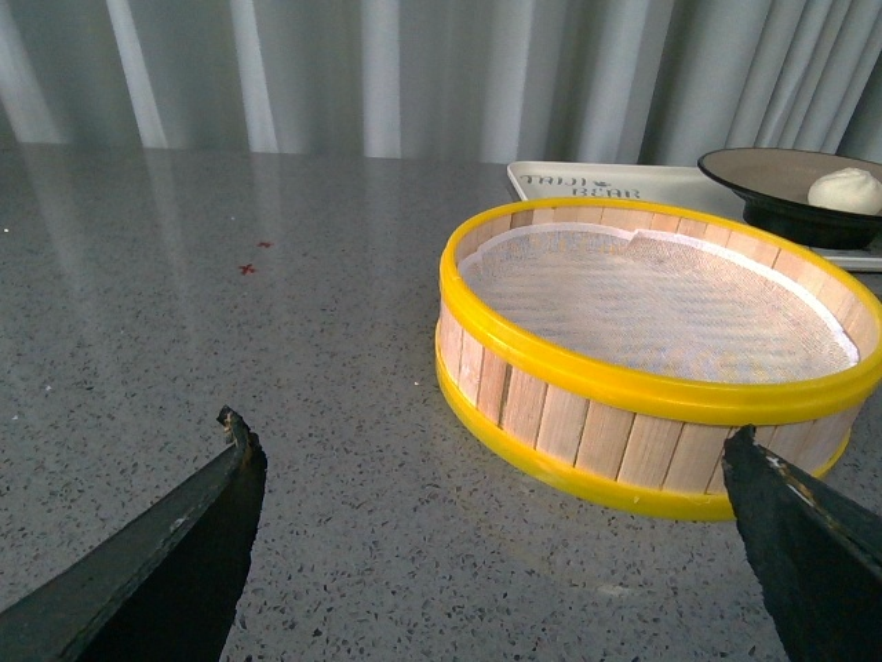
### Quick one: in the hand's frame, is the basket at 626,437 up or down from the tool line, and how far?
Down 73 mm.

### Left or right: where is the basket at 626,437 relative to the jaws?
Right.

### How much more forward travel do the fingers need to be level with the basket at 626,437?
~90 mm.

